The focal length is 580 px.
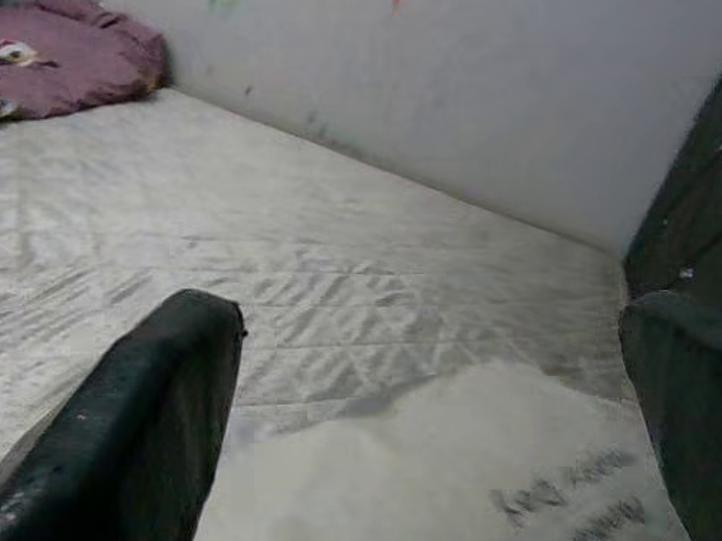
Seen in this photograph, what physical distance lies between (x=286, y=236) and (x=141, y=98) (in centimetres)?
68.1

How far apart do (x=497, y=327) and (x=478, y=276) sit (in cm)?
16.1

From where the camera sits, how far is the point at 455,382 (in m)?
0.597

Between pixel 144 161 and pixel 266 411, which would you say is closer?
pixel 266 411

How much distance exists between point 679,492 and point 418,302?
869 millimetres

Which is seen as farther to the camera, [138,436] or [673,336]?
[673,336]

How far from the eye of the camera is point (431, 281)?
102.0 cm

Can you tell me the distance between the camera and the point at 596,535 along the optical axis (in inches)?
16.19

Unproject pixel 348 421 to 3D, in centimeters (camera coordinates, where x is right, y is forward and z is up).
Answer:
(-1.0, 48.7, -12.5)

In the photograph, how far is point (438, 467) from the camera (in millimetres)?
428

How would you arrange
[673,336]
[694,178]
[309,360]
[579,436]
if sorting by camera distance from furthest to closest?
[694,178] > [309,360] > [579,436] > [673,336]

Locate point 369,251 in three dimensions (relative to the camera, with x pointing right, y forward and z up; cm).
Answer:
(1.7, 106.1, 3.3)

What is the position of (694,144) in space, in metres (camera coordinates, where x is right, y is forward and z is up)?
(0.653, 1.120, 0.248)

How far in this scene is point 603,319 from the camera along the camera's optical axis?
1.047m

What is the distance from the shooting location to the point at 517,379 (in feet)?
1.998

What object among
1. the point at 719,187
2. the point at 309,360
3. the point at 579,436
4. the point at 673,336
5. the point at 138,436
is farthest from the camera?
the point at 719,187

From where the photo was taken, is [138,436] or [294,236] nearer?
[138,436]

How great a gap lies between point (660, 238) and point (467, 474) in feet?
2.797

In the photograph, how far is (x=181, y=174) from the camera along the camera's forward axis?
3.782 ft

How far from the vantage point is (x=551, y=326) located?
3.229 feet

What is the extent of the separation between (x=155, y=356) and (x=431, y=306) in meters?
0.887

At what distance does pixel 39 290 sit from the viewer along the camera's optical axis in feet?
2.487

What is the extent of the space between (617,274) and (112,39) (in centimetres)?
132.6
